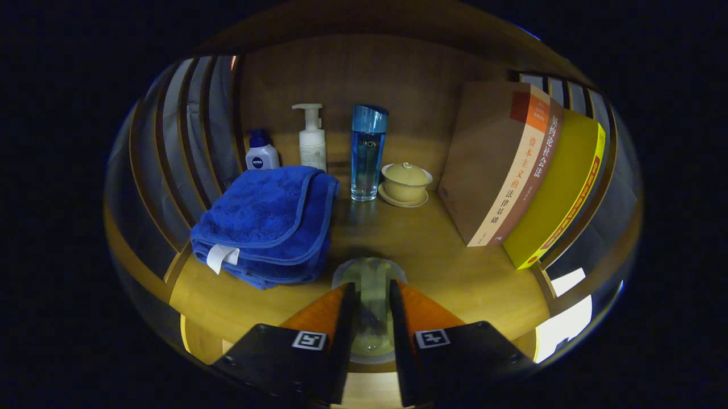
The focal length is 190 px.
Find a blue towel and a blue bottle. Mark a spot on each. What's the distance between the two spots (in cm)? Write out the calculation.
Blue towel: pixel (269, 217), depth ≈ 18.6 cm
Blue bottle: pixel (370, 115), depth ≈ 24.8 cm
Offset in the image plane ≈ 20.8 cm
Depth offset = 24.8 - 18.6 = 6.2 cm
Straight-line distance = √(offset in the image plane² + depth offset²) = √(20.8² + 6.2²) = 21.7 cm
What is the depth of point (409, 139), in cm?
34.1
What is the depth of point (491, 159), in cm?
21.2
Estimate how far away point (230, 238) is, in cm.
16.8
